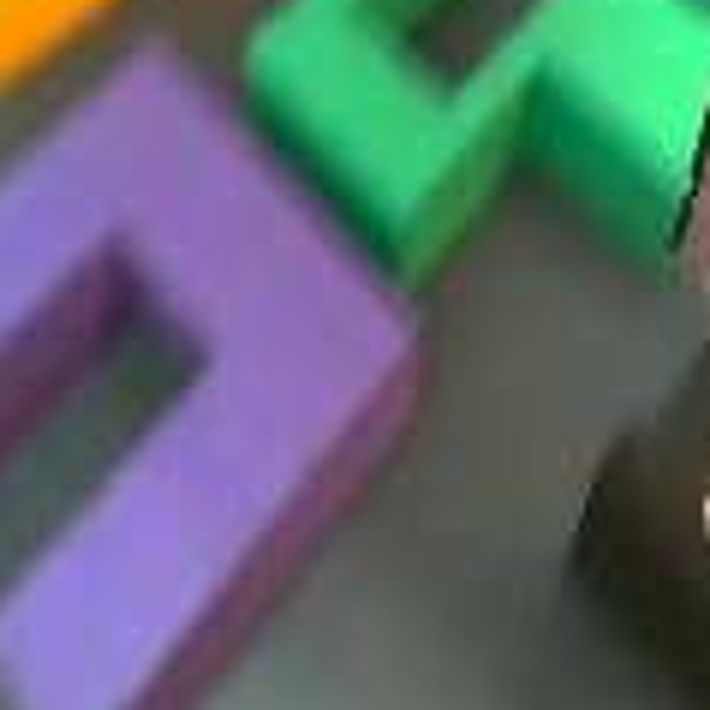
The camera sees point x=390, y=599 at a depth of 22.9cm.
The photo places point x=659, y=504 at a depth of 18.2cm.
In this image, the depth of point x=414, y=605 is roughly 22.8cm.
Relative to the camera, point x=402, y=170 sits at a depth of 23.7cm.
Looking through the camera, point x=116, y=223 is about 23.5cm away.
Point x=450, y=271 has a depth from the camera of 26.0cm.
From where the picture was taken, point x=575, y=432 is about 24.1cm away.
